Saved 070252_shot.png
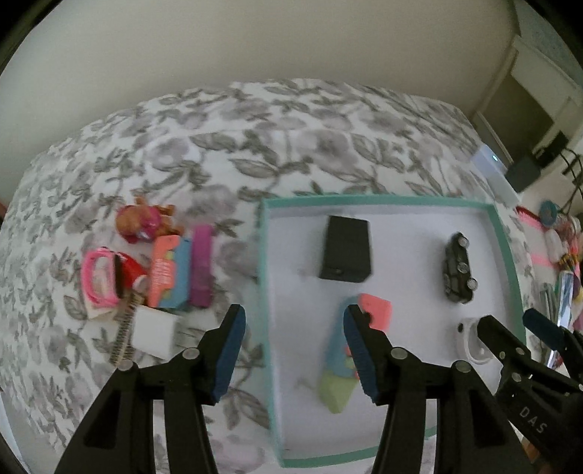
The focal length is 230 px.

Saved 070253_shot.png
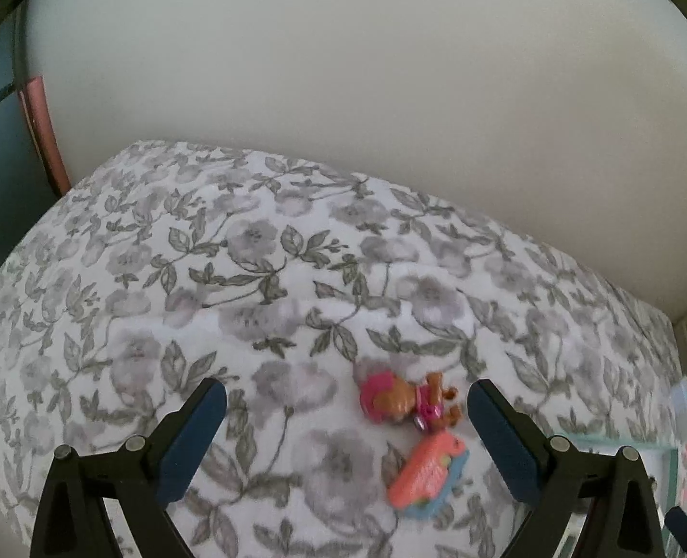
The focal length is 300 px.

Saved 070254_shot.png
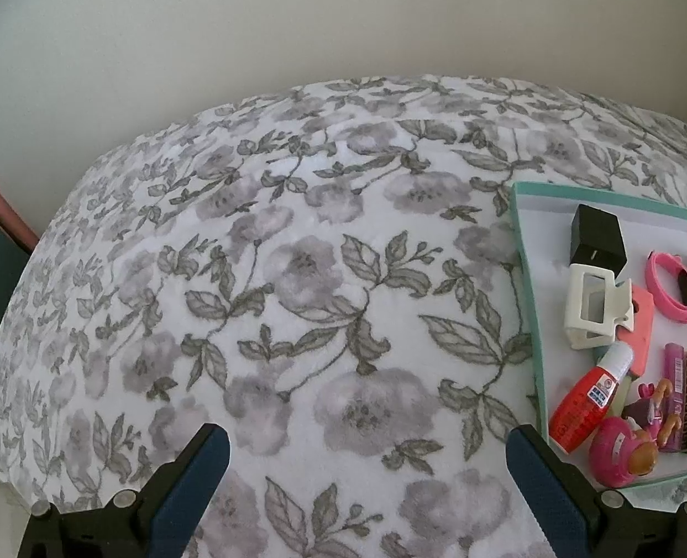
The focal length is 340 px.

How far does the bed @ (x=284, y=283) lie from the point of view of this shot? 10.7 inches.
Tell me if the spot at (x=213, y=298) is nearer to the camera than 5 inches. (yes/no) No.
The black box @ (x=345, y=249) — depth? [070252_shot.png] 7.2 inches.
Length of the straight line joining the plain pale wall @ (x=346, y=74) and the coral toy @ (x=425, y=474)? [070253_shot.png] 19.0 inches.
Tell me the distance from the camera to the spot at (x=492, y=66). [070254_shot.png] 16.7 inches.
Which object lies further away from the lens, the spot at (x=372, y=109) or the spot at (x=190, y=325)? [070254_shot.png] The spot at (x=372, y=109).
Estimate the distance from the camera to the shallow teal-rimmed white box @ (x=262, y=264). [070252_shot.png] 7.0 inches.
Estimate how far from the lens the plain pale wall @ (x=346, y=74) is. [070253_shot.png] 14.1 inches.
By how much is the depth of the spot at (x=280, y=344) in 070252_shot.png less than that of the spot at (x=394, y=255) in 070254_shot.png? 3.5 inches.
